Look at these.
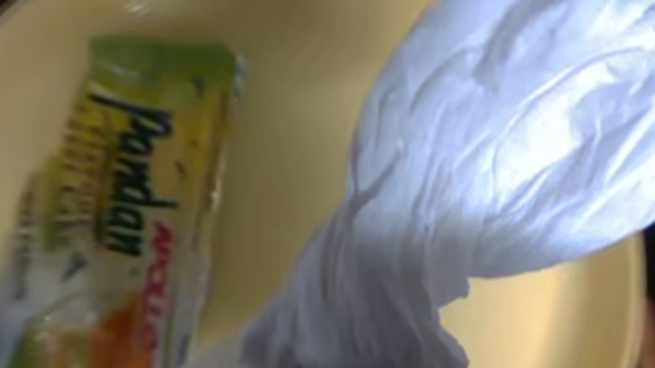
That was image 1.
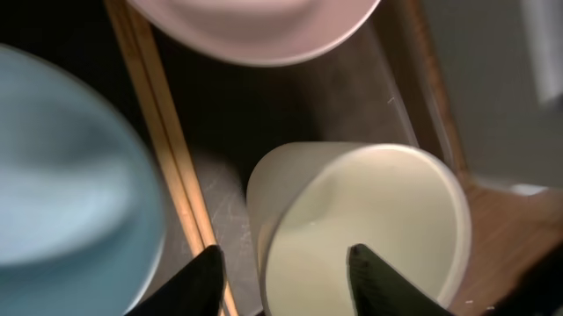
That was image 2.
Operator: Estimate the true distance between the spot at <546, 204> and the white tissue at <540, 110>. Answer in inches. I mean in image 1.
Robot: approximately 0.5in
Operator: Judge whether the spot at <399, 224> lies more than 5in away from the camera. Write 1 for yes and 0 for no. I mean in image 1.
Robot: 0
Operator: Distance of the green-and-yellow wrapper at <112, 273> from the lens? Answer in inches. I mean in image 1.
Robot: approximately 6.4in
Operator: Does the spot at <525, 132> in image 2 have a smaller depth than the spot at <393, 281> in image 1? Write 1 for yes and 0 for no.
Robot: 0
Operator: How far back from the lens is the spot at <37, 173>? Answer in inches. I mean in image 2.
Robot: approximately 5.2in
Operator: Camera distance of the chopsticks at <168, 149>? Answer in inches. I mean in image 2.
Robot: approximately 5.7in
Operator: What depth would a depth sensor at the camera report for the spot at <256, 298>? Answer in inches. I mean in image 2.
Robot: approximately 7.0in
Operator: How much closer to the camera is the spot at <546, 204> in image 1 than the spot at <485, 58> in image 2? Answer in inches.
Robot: 2.5in
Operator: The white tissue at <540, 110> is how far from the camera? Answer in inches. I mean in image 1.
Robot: approximately 3.7in
